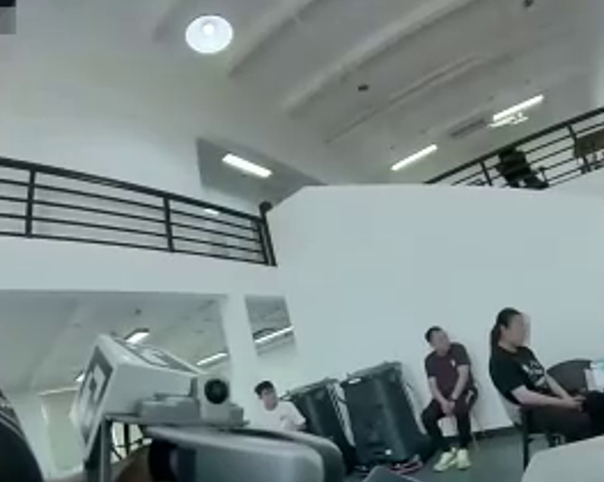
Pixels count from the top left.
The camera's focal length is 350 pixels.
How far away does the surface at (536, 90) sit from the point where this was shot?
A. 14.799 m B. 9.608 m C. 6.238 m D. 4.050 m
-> C
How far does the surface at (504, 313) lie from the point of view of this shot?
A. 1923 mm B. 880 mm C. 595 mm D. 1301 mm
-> A
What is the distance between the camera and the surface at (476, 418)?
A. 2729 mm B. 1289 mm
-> A
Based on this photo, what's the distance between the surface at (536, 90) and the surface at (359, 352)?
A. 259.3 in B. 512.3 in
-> A
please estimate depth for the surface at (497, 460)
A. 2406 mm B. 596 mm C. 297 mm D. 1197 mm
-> A
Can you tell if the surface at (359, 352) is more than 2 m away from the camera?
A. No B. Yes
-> B
